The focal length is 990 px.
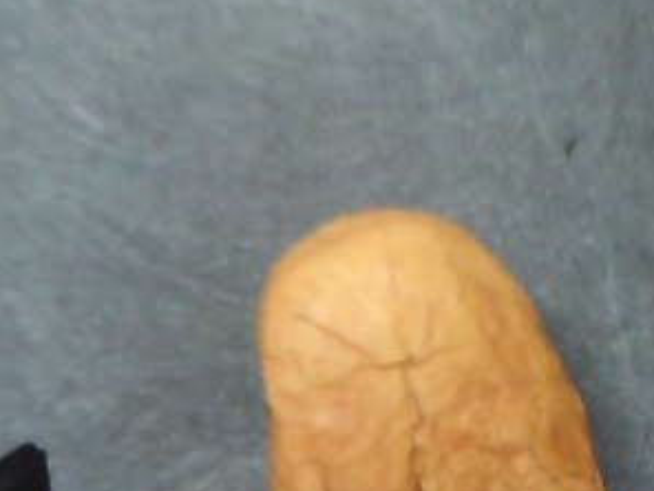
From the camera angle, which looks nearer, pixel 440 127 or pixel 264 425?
pixel 264 425

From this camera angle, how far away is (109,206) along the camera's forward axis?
0.195 metres

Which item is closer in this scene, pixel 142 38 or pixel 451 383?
pixel 451 383

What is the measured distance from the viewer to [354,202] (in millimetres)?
199

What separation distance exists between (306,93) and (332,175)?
0.062ft

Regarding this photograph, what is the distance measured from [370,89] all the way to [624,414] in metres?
0.083

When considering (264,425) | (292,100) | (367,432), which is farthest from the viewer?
(292,100)

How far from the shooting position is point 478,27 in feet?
0.701

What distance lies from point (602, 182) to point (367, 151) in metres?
0.049

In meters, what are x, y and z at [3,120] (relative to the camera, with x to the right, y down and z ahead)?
(-0.064, -0.025, 0.199)

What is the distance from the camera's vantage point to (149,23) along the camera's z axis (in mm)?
208

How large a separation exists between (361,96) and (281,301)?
6.3cm

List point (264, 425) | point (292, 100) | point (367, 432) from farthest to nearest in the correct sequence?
point (292, 100) → point (264, 425) → point (367, 432)

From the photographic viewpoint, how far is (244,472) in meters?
0.181

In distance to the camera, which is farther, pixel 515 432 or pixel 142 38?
pixel 142 38

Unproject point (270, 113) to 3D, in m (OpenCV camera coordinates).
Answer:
(-0.011, -0.027, 0.204)

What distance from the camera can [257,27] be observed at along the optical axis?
21.0 centimetres

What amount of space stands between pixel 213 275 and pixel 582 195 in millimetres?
77

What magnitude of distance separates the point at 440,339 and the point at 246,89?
0.079 metres

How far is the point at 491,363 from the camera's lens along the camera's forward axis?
0.152m

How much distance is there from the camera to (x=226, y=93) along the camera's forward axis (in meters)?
0.204

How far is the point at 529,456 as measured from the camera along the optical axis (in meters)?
0.148

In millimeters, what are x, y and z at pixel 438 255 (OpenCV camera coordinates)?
(18, 2, 158)
